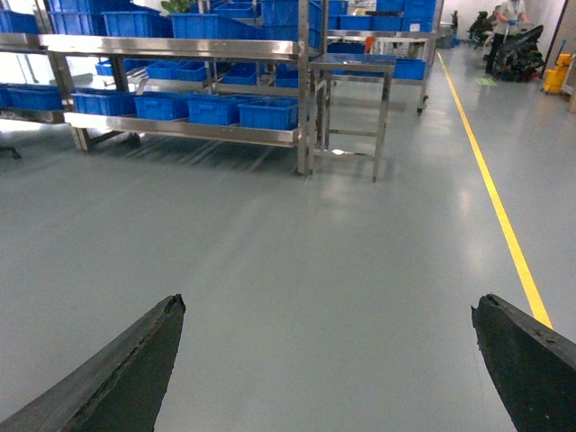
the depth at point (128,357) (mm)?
73 millimetres

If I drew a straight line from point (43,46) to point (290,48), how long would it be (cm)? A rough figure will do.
183 centimetres

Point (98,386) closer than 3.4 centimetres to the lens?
no

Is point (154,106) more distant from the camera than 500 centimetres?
no

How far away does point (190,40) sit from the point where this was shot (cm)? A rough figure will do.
223 centimetres

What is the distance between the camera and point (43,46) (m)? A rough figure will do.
2.57 metres

